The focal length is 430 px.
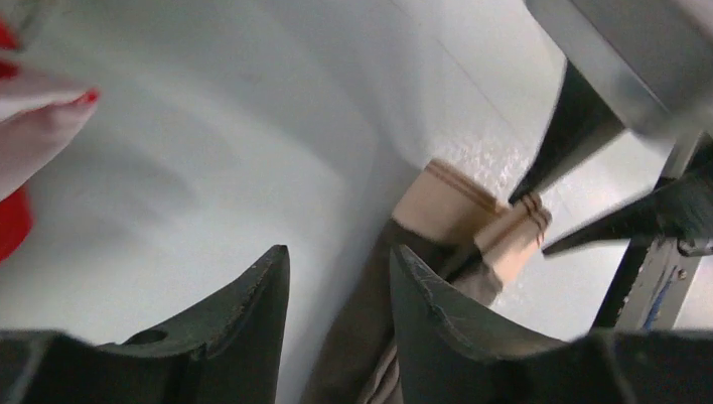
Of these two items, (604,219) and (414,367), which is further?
(604,219)

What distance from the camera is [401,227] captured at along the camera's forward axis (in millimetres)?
208

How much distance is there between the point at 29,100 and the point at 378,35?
143mm

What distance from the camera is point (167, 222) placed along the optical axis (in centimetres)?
15.6

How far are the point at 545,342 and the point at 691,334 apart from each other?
37 mm

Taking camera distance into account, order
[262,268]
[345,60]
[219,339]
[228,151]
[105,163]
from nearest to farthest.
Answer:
1. [219,339]
2. [262,268]
3. [105,163]
4. [228,151]
5. [345,60]

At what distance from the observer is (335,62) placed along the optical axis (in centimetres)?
18.6

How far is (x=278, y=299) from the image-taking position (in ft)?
0.393

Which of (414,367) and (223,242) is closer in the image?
(414,367)

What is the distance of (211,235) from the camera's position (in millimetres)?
166

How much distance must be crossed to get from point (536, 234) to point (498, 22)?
12.4 cm

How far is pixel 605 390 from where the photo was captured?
0.109 feet

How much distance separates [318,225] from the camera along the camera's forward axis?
0.194m

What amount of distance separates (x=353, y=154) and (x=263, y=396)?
0.402 feet

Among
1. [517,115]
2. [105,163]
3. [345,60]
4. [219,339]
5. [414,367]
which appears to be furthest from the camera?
[517,115]

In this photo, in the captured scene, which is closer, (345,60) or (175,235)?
(175,235)

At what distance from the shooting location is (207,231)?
16.5 centimetres

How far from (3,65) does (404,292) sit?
0.114 metres

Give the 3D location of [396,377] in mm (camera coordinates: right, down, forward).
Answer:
(18, 81, 201)

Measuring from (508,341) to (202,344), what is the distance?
0.160 ft

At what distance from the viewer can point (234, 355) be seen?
0.073 m

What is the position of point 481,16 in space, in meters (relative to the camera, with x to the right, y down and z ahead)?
(0.067, -0.100, 0.234)

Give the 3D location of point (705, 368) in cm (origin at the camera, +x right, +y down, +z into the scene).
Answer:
(2.6, 1.3, 3.3)
